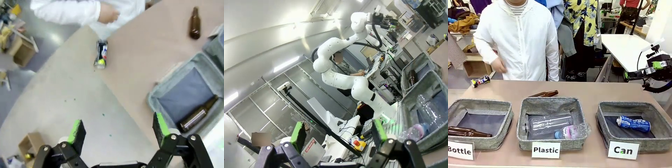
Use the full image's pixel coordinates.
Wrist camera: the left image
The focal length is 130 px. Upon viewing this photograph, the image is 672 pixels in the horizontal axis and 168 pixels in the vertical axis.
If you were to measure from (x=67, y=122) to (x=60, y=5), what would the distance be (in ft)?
4.689

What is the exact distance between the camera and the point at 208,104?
36.4cm

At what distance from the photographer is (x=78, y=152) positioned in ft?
0.363

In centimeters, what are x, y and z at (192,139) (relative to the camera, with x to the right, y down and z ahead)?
(7.2, 4.8, 9.0)

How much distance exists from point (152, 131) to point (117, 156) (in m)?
1.060

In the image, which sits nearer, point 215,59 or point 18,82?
point 215,59

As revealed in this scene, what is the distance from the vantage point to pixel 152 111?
453mm

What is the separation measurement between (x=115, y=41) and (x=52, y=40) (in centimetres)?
173.5

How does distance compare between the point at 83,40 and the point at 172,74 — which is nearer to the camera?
the point at 172,74

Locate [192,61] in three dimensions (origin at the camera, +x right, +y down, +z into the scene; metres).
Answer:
(0.321, -0.096, 0.428)

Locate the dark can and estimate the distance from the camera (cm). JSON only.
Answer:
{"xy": [101, 53], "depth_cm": 49.7}

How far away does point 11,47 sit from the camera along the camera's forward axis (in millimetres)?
1578

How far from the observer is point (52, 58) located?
176.8 centimetres

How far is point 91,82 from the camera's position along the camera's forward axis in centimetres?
152.2

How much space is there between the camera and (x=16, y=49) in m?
1.543

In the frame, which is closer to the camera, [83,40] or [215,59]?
[215,59]

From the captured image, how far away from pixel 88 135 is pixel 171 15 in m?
1.432

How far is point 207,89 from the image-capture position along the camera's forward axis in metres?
0.405
